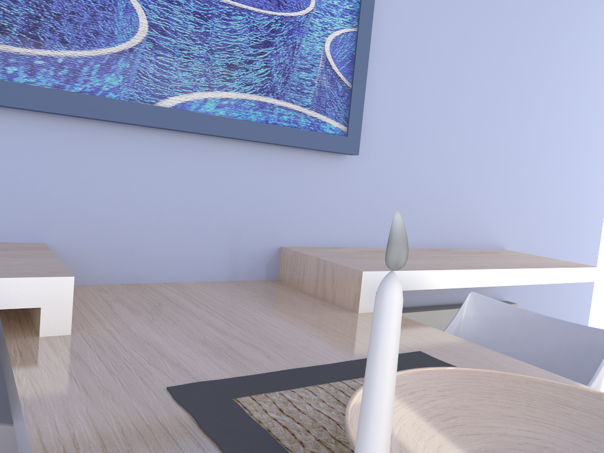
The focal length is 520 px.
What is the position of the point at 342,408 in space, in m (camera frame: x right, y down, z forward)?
(0.07, 0.29, 0.84)

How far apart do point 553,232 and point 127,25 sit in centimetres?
235

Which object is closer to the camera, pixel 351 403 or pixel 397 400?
pixel 351 403

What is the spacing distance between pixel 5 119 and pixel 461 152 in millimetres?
1767

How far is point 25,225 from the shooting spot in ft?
4.66

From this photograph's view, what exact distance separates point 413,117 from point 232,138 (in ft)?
2.78

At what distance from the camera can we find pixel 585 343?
1335 millimetres

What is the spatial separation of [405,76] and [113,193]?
1225 millimetres

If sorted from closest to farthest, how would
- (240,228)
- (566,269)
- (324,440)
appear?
(324,440) < (240,228) < (566,269)

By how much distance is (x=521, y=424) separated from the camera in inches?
30.1

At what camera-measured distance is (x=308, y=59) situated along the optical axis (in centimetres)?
176

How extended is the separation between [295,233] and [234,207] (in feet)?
0.87

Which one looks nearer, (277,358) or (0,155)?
(277,358)

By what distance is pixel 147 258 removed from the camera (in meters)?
1.61

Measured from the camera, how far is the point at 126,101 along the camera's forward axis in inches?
57.3

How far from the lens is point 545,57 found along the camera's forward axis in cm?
257

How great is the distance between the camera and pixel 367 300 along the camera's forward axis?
1.51 metres

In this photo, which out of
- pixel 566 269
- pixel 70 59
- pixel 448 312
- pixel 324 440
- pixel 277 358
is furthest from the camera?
pixel 448 312

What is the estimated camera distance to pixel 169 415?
77 cm

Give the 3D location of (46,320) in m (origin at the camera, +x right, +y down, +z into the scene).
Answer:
(-0.51, 0.19, 1.05)

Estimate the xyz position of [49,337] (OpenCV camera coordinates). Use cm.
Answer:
(-51, 22, 105)

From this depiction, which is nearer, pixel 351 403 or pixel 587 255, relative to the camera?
pixel 351 403

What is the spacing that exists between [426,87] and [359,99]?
1.40ft
